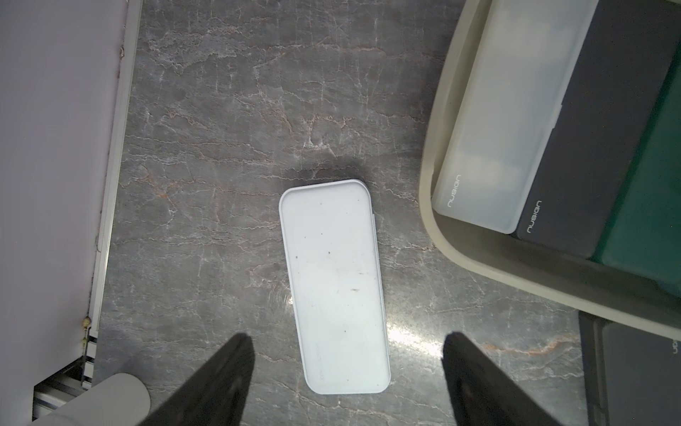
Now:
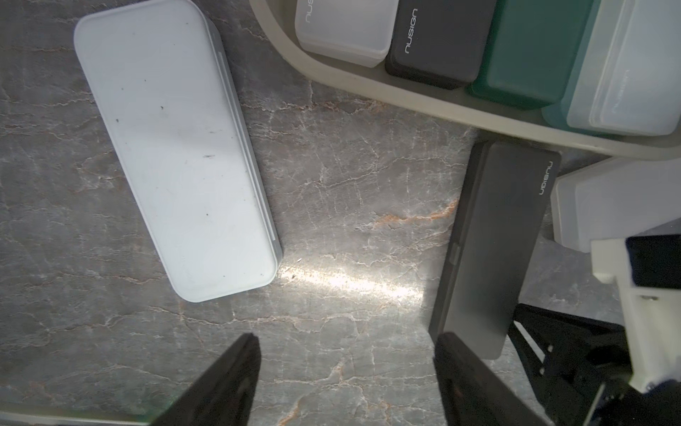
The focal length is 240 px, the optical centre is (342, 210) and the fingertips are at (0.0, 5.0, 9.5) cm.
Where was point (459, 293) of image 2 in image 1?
out of view
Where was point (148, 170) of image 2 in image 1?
[309, 292]
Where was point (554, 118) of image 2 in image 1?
[671, 292]
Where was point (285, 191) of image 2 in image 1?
[398, 310]
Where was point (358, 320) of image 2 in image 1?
out of view
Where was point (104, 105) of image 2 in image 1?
[289, 246]
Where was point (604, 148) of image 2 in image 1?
out of view
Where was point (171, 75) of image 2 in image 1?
[339, 232]
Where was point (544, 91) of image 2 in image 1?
[662, 275]
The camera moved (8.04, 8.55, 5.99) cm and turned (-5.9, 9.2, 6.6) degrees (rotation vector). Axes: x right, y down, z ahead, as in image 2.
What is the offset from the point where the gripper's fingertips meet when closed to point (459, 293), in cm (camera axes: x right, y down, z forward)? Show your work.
Same point in image 1: out of view, so can't triangulate
Estimated depth ≈ 22.5 cm
Right of the camera ≈ 11.0 cm
Down from the camera ≈ 7.3 cm
Offset = (right, down, depth) − fingertips = (11.0, 7.3, 22.5) − (0.0, 5.0, 9.5) = (11.0, 2.3, 13.0) cm
Between the fingers? no
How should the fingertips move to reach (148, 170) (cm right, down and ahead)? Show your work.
Same point in image 1: (309, 292)
Lens distortion: small
Corrected for the turn = (309, 292) rotated by (5.9, -9.2, -6.6) degrees = (279, 273)
Disparity in x = 279 − 148 = 131 px
Pixels from centre = 279 − 342 = -63 px
Depth = (focal length × move right − pixels from centre × move ahead) / disparity = (240 × 8.04 − (-63) × 5.99) / 131 = (1929.6 − (-377.37)) / 131 = 2306.97 / 131 = 17.6 cm
Right of the camera ≈ -14.3 cm
Down from the camera ≈ -2.7 cm
Offset = (right, down, depth) − fingertips = (-14.3, -2.7, 17.6) − (0.0, 5.0, 9.5) = (-14.3, -7.7, 8.1) cm
Between the fingers? no
